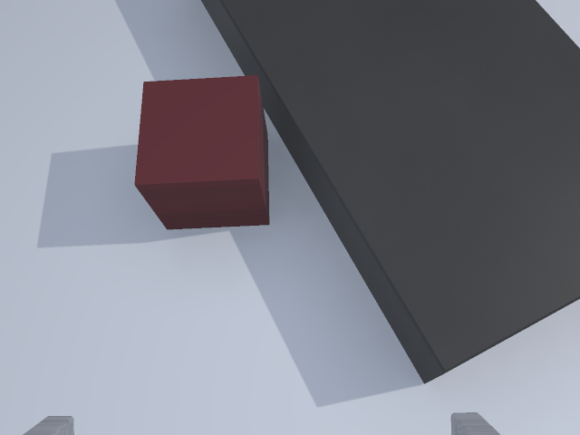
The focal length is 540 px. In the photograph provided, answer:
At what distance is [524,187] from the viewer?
0.645 feet

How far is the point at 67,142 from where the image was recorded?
0.257m

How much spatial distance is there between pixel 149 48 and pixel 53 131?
64 millimetres

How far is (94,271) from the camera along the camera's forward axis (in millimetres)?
231

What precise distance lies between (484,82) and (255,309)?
130mm

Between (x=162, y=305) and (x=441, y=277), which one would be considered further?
(x=162, y=305)

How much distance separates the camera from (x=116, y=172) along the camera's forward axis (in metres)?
0.249

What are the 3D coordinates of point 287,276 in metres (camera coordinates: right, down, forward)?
(-0.001, 0.025, 0.226)

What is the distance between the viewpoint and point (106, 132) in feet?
0.846

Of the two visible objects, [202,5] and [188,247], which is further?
[202,5]

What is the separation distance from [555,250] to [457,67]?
8.2 cm

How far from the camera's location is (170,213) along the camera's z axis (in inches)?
8.67

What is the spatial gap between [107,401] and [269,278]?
0.261ft

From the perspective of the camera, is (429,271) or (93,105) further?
(93,105)

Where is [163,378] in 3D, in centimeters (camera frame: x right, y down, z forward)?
(-5.0, 6.4, 21.3)

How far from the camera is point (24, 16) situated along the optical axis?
28.8 cm

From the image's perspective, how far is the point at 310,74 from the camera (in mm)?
220

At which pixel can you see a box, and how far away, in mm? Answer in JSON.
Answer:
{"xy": [430, 153], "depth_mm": 204}

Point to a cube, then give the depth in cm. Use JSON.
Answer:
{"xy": [204, 152], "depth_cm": 19.9}
